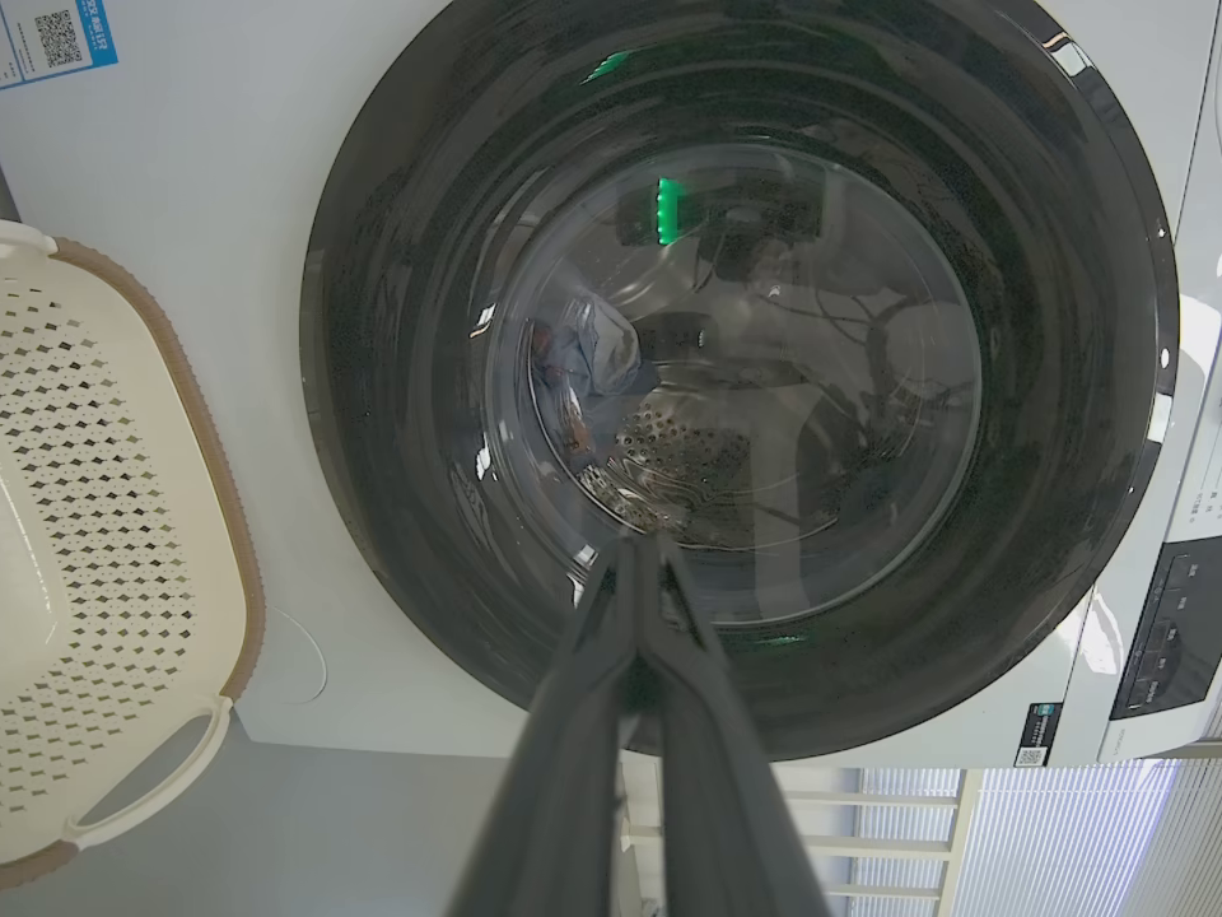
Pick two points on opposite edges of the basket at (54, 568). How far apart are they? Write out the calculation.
Actual span ≈ 29.6 cm
Endpoints: (54, 240), (54, 869)
Apparent span = 869 − 240 = 629 px
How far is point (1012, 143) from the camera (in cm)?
26.6
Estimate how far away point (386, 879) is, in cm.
76.2
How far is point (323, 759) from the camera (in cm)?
65.6
